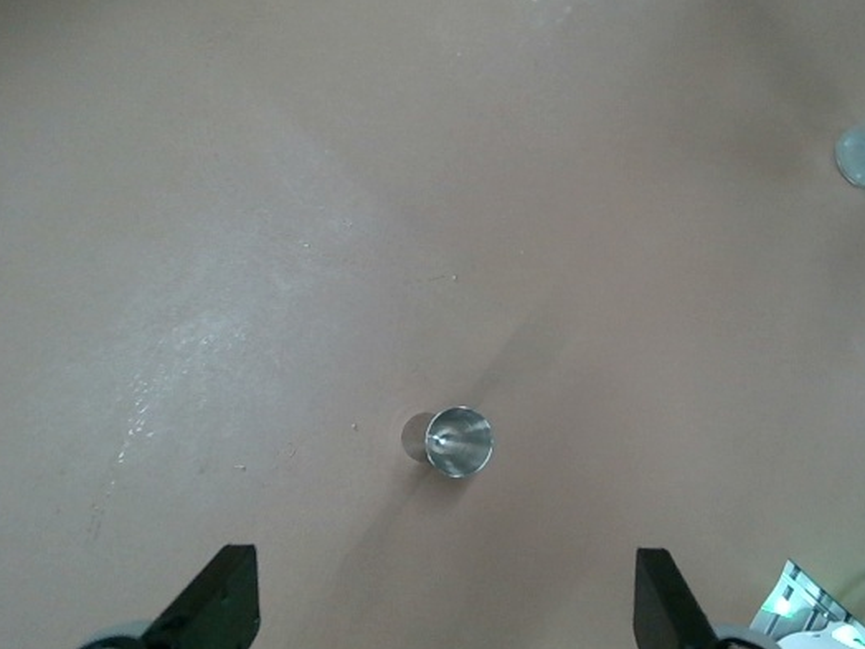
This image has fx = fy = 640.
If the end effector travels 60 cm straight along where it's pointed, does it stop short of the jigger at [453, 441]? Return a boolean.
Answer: False
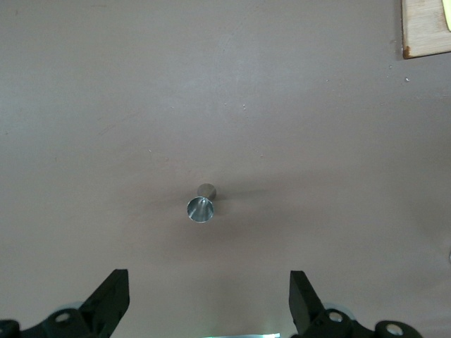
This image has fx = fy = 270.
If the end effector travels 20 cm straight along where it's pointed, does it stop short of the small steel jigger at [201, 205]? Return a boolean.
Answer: True
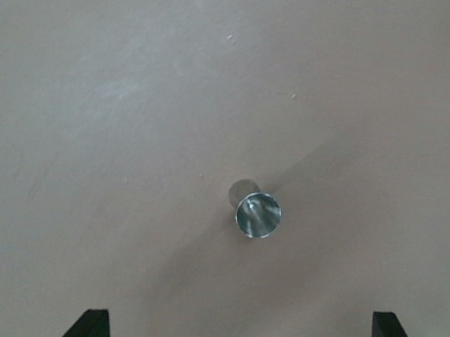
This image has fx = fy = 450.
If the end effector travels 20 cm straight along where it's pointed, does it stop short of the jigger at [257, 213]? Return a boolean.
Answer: True
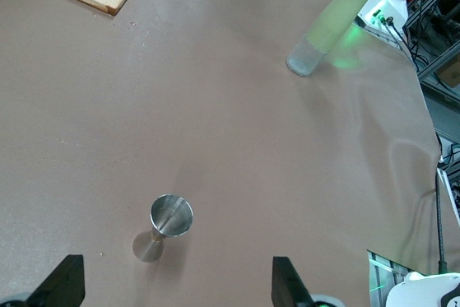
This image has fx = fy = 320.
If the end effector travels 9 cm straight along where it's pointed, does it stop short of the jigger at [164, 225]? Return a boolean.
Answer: True
